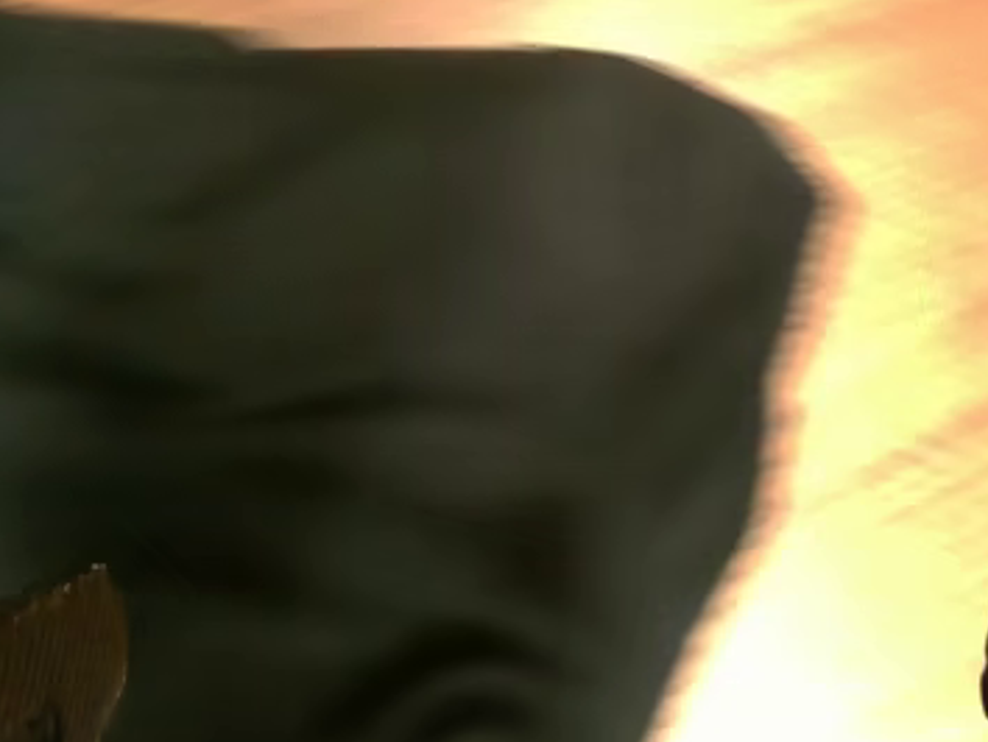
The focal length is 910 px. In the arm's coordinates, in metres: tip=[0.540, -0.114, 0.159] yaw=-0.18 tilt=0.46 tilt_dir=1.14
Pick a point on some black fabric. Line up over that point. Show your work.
Black fabric: pixel (283, 324)
Where the gripper would land: (488, 407)
Gap right in the image ≈ -0.057 m
Gap up in the image ≈ 0.023 m
Image right, in the arm's axes = (cos(yaw), sin(yaw)) = (cos(-0.18), sin(-0.18)) = (0.984, -0.179)
Image up, in the arm's axes = (-sin(yaw), cos(yaw)) = (0.179, 0.984)
Move = gap right × image right + gap up × image up = -0.057 × (0.984, -0.179) + 0.023 × (0.179, 0.984) = (-0.052, 0.033) m
New position = tip + move = (0.540, -0.114) + (-0.052, 0.033) = (0.488, -0.081) m
Length of the move = √((-0.052)² + 0.033²) = 0.062 m
Already lined up (within 0.02 m)? 0.062 ≥ 0.02, so no
